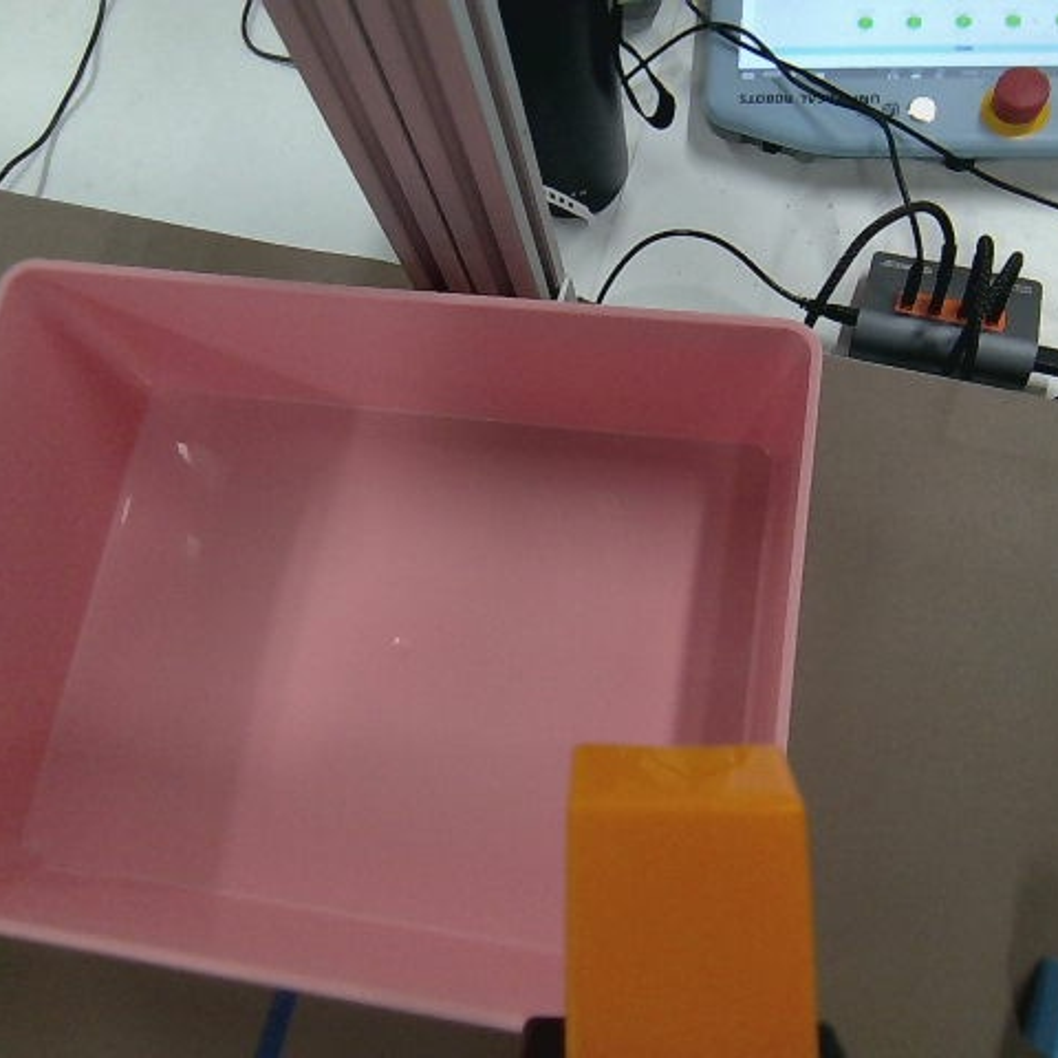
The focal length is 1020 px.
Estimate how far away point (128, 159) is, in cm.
67.5
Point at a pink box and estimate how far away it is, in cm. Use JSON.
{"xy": [281, 583], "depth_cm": 45.9}
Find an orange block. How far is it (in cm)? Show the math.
Location: (688, 836)
Endpoints: (569, 901), (810, 901)
Size in the image = 810 - 569 = 241 px
Real size ≈ 3.2 cm
Distance from the camera = focal length · real size / size in the image = 1020 · 3.2 / 241 = 13.5 cm
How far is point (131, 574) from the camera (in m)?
0.47
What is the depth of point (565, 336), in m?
0.39
